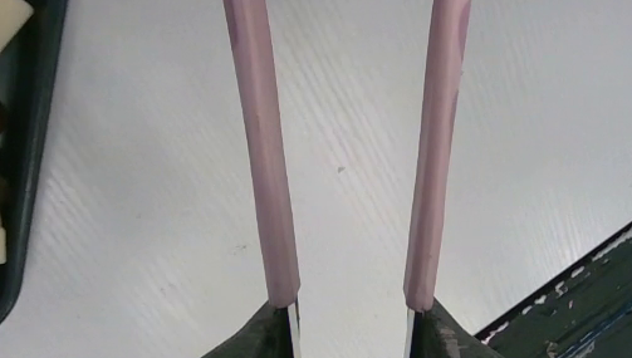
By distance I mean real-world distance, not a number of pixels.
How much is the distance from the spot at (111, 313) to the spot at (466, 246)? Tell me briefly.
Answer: Around 202 mm, point to point.
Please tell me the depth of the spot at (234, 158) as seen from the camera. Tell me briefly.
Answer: 269 mm.
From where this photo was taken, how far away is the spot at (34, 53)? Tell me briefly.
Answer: Its depth is about 217 mm.
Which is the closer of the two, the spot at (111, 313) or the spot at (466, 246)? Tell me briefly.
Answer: The spot at (111, 313).
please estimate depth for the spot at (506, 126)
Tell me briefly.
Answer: I'd estimate 313 mm.
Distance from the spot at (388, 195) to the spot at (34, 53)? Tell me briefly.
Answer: Close to 177 mm.
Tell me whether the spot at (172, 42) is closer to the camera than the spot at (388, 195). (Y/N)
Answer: Y.
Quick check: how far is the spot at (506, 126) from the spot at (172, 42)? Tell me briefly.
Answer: Estimated: 188 mm.
